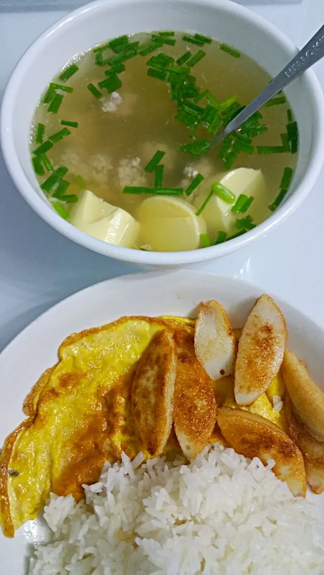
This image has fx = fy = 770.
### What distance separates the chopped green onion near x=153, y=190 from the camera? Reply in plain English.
Looks like 0.354 metres.

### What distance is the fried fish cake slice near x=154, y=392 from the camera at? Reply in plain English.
Maybe 0.364 metres.

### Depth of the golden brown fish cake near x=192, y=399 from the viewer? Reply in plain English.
The golden brown fish cake near x=192, y=399 sits about 0.373 metres away.

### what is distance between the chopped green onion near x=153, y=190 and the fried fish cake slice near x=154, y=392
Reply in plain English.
It comes to 0.096 metres.

